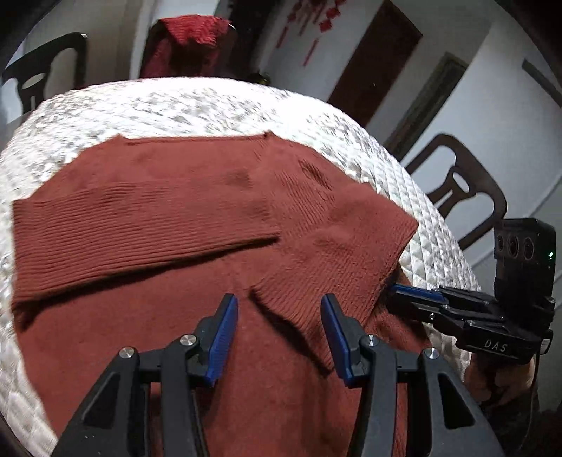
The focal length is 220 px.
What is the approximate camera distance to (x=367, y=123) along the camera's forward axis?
2.542 m

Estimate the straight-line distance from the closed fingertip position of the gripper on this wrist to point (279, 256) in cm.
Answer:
3.8

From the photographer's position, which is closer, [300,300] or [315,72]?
[300,300]

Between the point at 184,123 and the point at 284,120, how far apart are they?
0.579 feet

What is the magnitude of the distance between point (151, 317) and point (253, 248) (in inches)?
3.38

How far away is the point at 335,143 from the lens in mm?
351

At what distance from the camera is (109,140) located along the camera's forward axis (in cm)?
16.0

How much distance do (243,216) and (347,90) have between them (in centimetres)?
263.3

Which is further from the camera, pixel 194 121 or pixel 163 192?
pixel 194 121

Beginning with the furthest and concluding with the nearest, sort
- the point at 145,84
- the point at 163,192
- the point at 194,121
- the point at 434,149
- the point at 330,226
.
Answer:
the point at 434,149
the point at 145,84
the point at 194,121
the point at 330,226
the point at 163,192

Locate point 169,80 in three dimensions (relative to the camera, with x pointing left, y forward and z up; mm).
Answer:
(233, 326, 347)

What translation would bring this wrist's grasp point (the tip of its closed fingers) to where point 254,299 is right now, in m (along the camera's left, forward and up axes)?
(0.015, 0.004, -0.002)

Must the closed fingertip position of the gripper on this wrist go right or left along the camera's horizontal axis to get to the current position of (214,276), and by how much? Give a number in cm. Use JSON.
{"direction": "left", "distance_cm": 4.0}

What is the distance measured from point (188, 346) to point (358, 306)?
0.377ft

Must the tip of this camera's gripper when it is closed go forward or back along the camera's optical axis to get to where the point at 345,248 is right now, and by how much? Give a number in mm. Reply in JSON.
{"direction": "forward", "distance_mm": 39}

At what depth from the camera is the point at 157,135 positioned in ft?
0.679

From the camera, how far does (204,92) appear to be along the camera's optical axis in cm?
32.1

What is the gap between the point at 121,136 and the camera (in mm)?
170

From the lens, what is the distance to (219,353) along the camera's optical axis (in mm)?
80

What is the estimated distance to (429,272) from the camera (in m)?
0.236

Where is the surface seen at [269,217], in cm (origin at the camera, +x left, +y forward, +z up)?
(0.6, 18.0, 2.0)

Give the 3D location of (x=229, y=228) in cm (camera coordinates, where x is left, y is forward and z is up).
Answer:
(3.6, 15.9, 1.0)

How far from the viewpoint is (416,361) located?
0.065 m

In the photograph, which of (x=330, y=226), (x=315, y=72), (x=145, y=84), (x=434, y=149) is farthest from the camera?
(x=315, y=72)

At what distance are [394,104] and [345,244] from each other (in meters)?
3.045

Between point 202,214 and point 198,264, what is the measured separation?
0.044m
